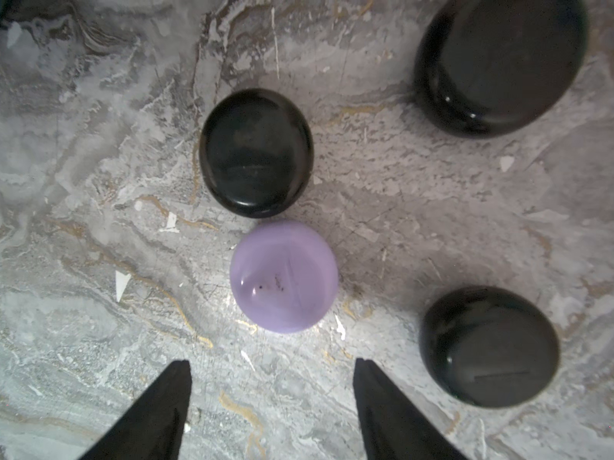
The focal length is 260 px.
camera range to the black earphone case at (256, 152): 3.9 in
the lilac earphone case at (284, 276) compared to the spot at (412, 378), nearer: the lilac earphone case at (284, 276)
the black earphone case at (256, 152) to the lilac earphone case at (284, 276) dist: 1.9 in
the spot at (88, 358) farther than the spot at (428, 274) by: 0.9 in
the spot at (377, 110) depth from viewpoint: 4.5 in
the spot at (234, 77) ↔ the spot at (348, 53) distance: 2.0 in
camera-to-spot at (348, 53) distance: 4.3 in
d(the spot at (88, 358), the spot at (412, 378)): 7.6 in
